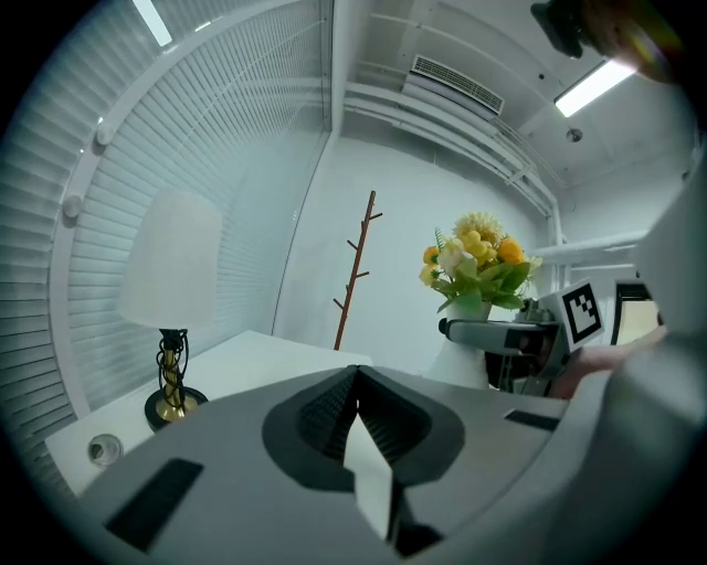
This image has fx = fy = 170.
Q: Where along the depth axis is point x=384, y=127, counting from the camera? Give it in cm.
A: Approx. 158cm.
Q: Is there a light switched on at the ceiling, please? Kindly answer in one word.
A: Yes
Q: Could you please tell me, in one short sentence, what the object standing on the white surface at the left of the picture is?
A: It is a table lamp with a white shade.
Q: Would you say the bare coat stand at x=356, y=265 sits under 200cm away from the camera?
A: Yes.
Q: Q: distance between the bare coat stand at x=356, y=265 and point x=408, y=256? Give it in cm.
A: Approx. 71cm.
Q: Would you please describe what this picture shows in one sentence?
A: A fisheye view from a gripper's camera shows a bright white room with a lamp on a white surface by window blinds, a brown coat stand against the wall, and a hand-held device near a vase of yellow and orange flowers.
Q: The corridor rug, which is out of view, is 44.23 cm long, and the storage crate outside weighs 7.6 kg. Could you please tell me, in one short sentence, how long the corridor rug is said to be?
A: The corridor rug is 44.23 cm long.
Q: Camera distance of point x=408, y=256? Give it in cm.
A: Approx. 155cm.
